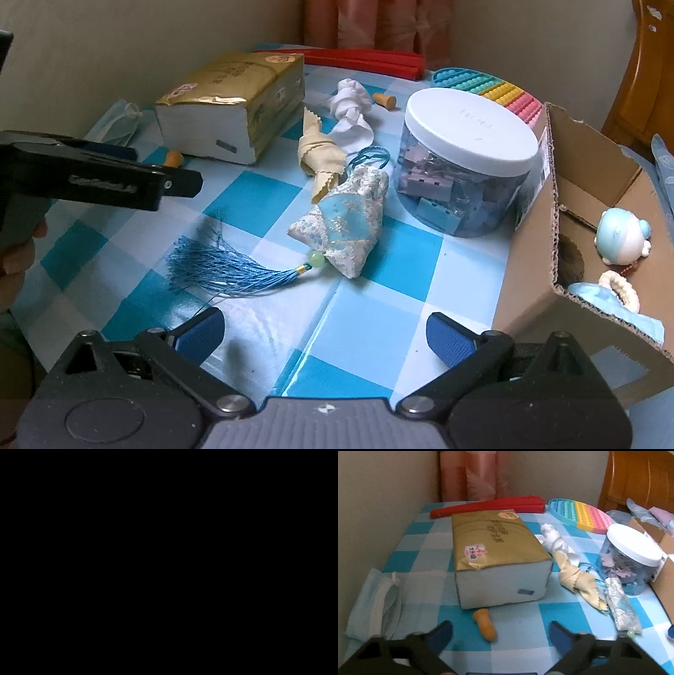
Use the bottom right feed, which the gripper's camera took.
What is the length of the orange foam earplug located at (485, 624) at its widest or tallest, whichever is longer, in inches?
Roughly 1.3 inches at its longest.

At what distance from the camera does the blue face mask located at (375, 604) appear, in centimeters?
About 14.8 centimeters from the camera.

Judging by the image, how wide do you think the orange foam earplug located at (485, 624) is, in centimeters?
It's about 1.4 centimeters across.

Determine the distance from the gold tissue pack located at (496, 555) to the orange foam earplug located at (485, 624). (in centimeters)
That's roughly 6.3 centimeters.

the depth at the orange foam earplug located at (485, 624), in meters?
Approximately 0.163 meters.

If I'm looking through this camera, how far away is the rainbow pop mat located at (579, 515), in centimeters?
About 41.2 centimeters.

